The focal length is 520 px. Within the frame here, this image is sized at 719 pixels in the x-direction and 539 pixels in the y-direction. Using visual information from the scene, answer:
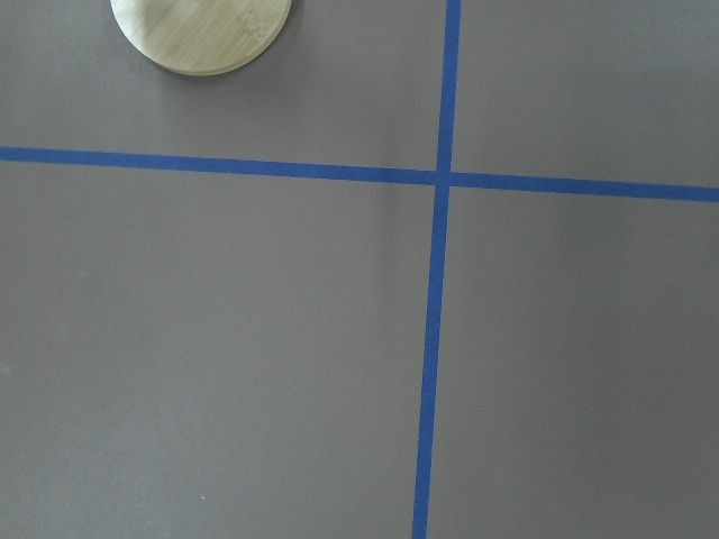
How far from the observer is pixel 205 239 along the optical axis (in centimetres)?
36.7

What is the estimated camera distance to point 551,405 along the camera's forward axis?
14.15 inches

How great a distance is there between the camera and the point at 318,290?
1.195 ft

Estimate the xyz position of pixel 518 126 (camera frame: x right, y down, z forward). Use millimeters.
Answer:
(109, -101, 360)

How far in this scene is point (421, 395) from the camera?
1.187 ft

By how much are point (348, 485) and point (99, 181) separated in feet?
0.907

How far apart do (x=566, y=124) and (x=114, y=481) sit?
40.3 cm

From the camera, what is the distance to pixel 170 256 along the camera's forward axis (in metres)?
0.368

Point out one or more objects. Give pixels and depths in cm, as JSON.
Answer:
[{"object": "round wooden disc", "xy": [203, 34], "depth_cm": 35.4}]

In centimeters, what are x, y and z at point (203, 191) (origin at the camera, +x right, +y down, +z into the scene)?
(-11.0, -5.7, 36.7)

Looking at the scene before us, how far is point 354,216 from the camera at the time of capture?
0.363 metres

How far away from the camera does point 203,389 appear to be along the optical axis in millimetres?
367

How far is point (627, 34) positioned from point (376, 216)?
0.212 metres

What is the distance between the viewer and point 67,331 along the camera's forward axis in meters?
0.370

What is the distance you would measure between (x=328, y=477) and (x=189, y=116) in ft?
0.890
